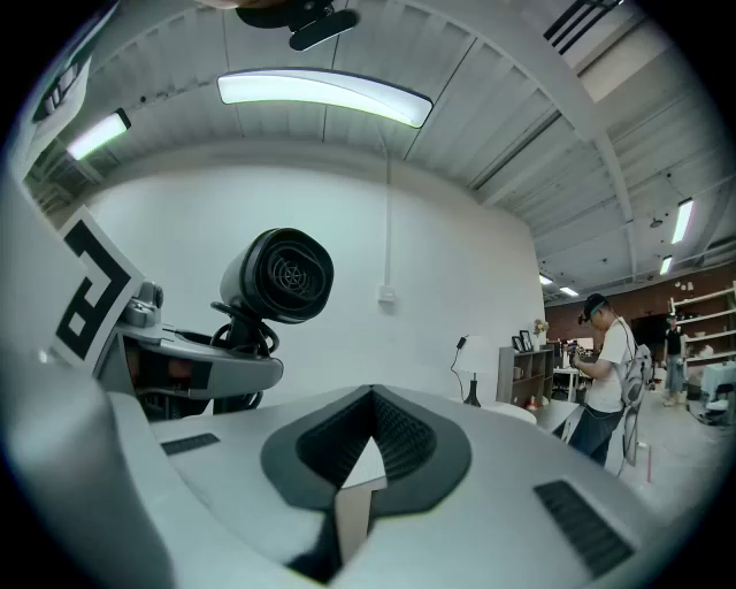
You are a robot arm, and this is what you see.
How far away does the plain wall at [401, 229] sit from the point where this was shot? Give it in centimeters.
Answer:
about 113cm
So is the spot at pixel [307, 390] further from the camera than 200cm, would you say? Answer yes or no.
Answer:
no
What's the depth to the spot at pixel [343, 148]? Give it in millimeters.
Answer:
about 1159mm
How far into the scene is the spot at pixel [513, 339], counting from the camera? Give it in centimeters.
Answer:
about 125cm
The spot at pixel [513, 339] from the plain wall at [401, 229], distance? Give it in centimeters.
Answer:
about 134cm
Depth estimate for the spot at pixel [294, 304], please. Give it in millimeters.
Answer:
about 122mm
